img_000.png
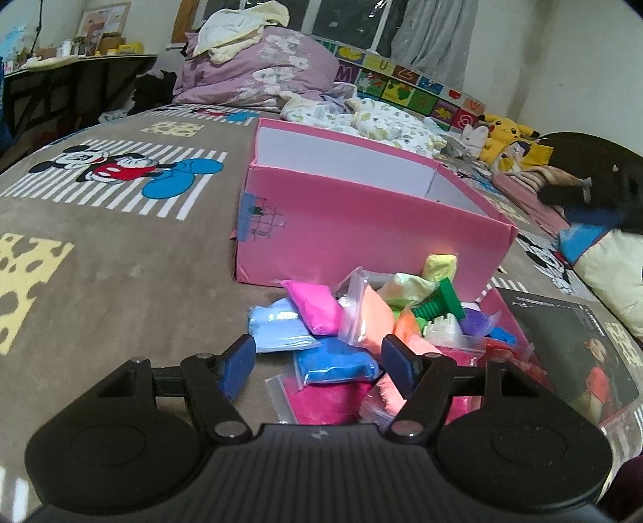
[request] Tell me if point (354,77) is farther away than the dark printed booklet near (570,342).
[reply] Yes
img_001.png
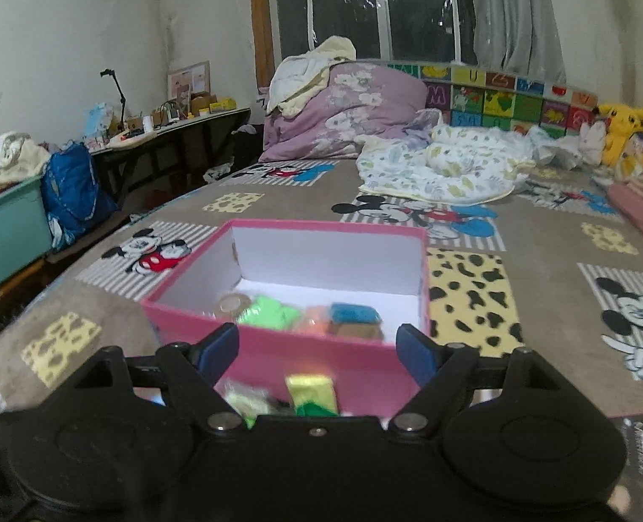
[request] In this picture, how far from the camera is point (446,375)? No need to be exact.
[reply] 7 centimetres
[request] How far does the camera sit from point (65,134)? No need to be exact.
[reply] 115 centimetres
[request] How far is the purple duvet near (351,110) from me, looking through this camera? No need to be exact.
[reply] 113 centimetres
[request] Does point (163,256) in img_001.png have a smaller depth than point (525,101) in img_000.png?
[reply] Yes
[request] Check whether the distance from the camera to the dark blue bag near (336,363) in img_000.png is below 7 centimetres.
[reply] No
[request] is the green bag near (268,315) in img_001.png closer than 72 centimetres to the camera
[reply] Yes
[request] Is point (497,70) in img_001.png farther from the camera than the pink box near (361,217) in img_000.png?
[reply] Yes
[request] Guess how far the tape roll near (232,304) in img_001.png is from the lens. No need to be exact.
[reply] 40 centimetres
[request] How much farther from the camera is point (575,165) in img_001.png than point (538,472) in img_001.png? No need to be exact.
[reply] 93 centimetres
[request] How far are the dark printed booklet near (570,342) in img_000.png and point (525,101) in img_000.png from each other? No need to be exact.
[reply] 210 centimetres
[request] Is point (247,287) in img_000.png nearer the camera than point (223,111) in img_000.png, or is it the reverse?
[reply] Point (247,287) in img_000.png
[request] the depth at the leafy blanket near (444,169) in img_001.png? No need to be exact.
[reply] 82 centimetres
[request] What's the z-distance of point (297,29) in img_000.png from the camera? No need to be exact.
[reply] 134 centimetres
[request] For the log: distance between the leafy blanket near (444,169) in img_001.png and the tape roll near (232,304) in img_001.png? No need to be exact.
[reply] 71 centimetres
